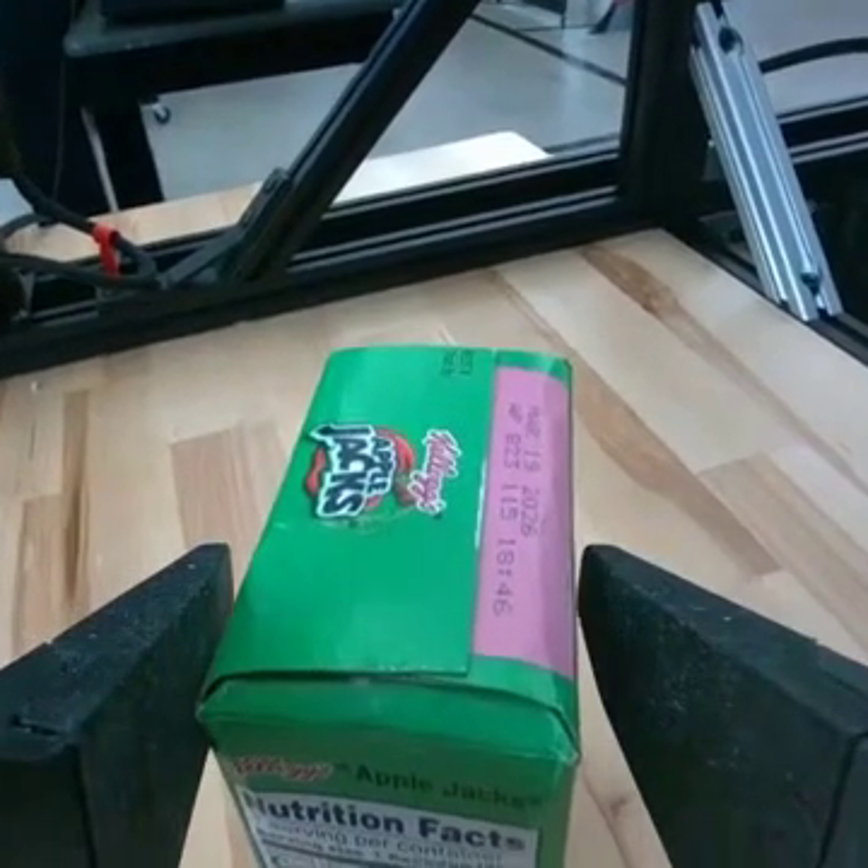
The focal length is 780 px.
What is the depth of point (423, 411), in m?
0.11
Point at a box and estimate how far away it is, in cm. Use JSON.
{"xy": [408, 543], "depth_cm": 9.4}
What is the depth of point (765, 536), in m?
0.25
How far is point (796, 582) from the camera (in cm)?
23.2
